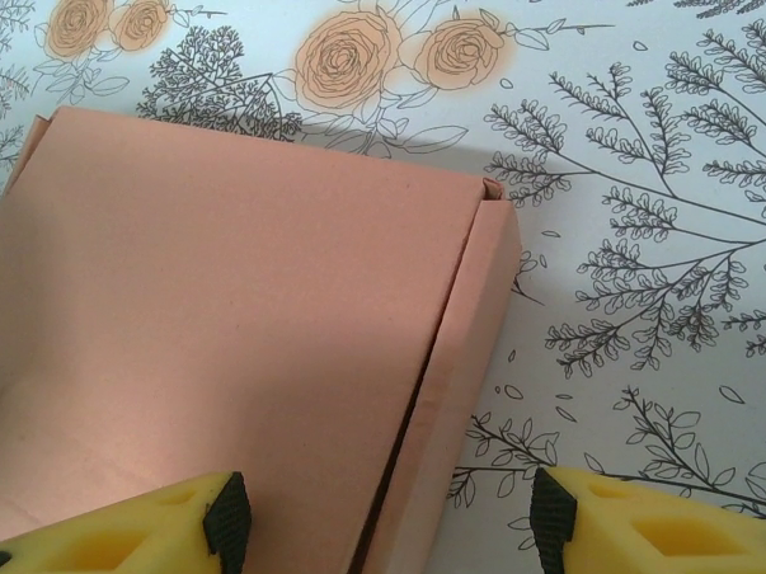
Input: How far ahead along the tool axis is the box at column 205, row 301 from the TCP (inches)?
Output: Approx. 1.5in
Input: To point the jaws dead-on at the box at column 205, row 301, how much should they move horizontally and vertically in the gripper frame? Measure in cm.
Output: Left 4.4cm; up 2.3cm
